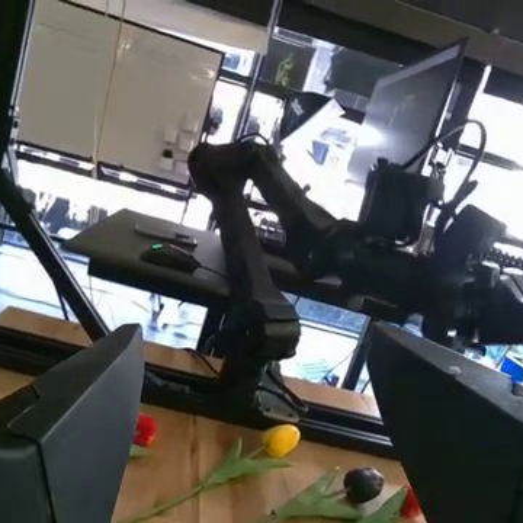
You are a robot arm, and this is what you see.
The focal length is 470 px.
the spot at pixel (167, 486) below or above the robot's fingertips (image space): below
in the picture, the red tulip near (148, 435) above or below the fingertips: below
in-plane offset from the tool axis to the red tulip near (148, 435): 88 millimeters left, then 295 millimeters down
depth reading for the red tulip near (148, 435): 506 millimeters
